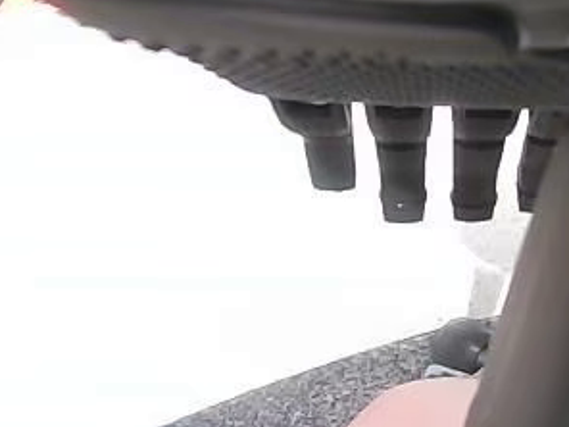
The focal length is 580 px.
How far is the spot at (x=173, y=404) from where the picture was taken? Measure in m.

approximately 0.528 m

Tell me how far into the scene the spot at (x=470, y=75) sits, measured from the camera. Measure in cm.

approximately 7.2 cm

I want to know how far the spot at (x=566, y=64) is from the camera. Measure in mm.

approximately 62 mm

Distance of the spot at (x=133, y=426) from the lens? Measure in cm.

approximately 53.4 cm

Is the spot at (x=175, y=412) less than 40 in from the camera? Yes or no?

yes

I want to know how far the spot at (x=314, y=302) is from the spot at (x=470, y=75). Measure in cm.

approximately 45.3 cm

